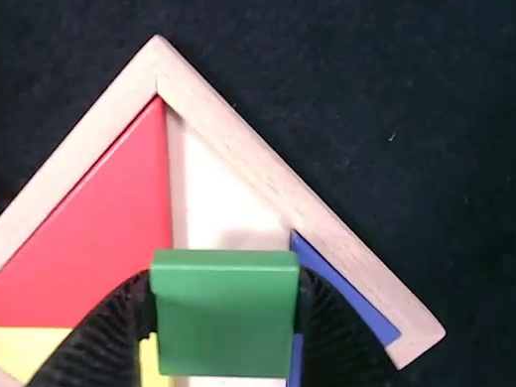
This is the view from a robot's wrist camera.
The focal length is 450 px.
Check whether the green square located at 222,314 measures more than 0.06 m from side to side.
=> No
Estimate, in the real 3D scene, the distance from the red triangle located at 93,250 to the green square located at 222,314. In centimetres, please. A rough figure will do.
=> 4 cm
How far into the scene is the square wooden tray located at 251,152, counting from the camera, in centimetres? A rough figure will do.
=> 13 cm
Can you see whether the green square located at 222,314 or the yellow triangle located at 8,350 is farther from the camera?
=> The yellow triangle
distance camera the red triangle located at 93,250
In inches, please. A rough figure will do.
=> 5 in
